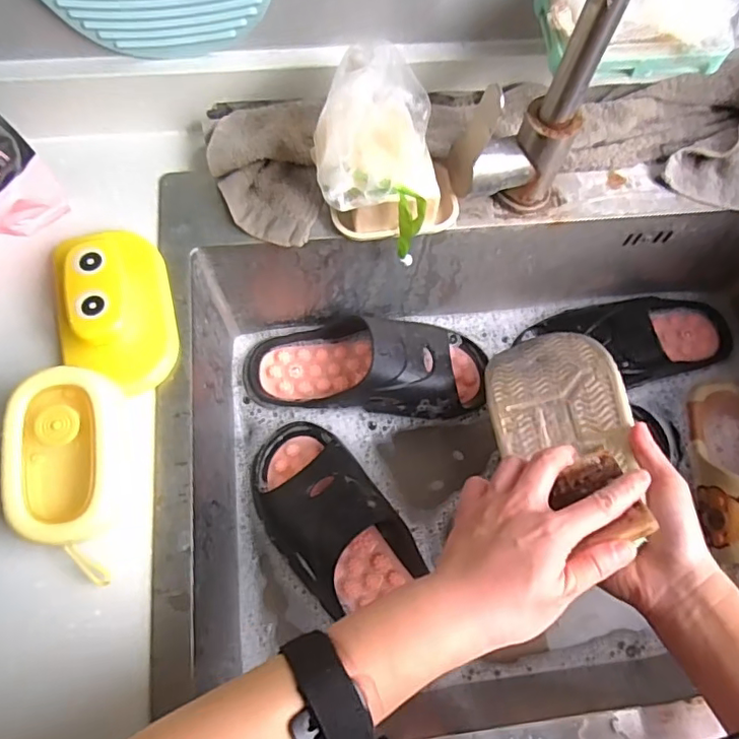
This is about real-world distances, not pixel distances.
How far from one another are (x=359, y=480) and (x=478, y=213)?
0.812 ft

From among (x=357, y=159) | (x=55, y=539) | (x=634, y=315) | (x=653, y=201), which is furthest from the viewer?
(x=634, y=315)

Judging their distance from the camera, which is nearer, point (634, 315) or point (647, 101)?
point (647, 101)

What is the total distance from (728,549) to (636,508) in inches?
9.76

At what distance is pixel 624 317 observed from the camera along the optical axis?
552 mm

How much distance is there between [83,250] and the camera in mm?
387

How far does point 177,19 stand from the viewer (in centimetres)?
40.8

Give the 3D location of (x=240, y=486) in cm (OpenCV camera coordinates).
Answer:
(-11.9, 10.8, 51.9)

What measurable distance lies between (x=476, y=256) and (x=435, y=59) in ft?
0.53

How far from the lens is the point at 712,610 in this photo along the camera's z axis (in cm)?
31.8

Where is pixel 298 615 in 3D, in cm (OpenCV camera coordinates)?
(-6.0, 21.1, 48.3)

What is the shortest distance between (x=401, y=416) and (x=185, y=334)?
22.7 centimetres

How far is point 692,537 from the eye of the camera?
0.34 meters

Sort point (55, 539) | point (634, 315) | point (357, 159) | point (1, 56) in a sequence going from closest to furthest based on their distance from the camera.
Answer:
1. point (55, 539)
2. point (357, 159)
3. point (1, 56)
4. point (634, 315)

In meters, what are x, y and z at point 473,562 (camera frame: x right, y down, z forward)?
(0.058, 0.107, 0.313)

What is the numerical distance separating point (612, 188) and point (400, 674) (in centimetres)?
42.0

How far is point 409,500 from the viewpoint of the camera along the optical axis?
52.3 cm

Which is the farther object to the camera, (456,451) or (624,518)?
(456,451)

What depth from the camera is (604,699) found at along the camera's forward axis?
469mm

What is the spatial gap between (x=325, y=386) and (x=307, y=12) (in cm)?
31.4

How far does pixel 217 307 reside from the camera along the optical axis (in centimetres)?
50.1

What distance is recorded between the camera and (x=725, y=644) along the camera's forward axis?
0.31m
